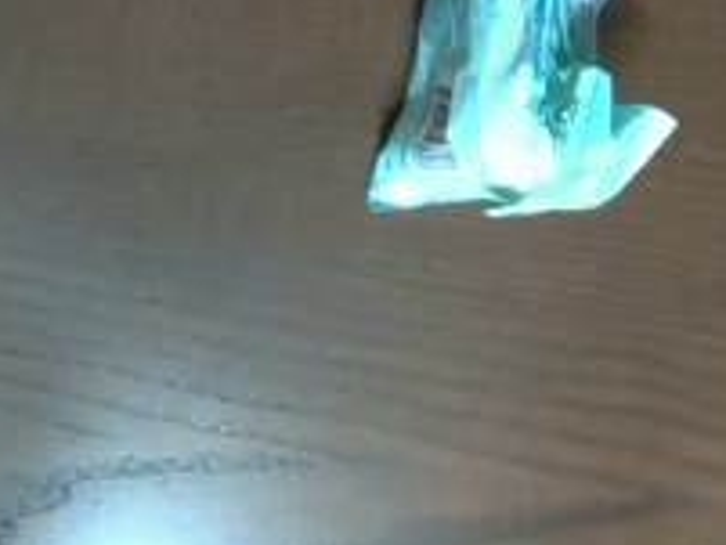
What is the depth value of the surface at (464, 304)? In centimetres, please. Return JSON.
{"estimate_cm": 34.1}
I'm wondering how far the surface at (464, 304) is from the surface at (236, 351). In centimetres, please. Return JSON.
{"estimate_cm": 6.5}
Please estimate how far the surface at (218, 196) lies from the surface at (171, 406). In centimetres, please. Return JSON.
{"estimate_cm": 6.1}
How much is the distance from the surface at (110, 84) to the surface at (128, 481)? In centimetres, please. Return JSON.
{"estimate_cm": 11.3}
